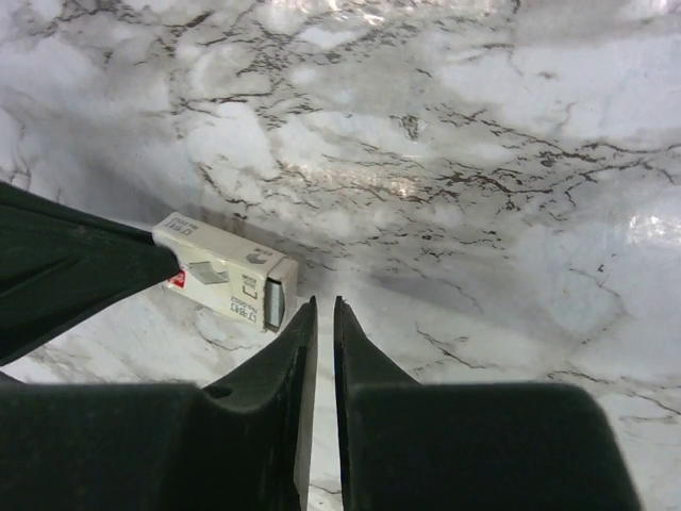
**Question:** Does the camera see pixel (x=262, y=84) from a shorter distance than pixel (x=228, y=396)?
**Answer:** no

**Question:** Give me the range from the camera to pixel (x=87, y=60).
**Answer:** about 7.0 in

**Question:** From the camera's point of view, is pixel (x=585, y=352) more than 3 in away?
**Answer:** yes

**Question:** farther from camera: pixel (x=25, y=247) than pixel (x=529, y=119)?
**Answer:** yes

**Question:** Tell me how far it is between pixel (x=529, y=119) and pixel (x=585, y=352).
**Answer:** about 3.1 in

